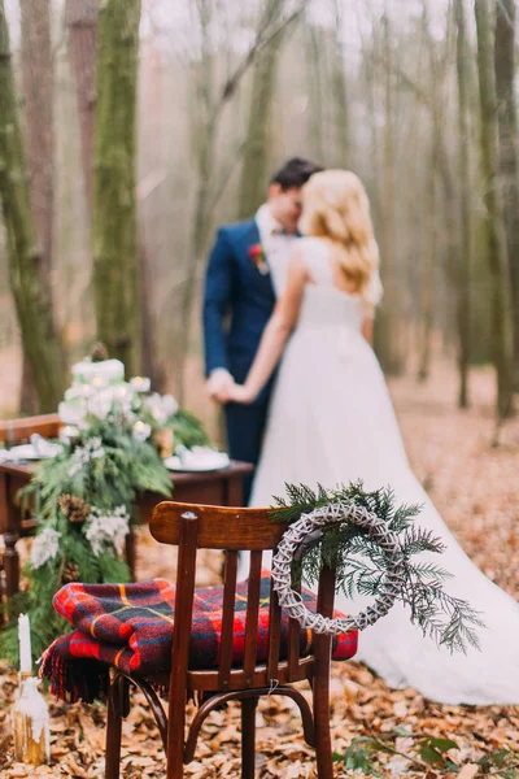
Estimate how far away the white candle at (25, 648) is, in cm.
285.7
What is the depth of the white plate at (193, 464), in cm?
377.5
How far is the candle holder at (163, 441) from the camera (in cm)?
382.0
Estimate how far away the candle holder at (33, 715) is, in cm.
292.0
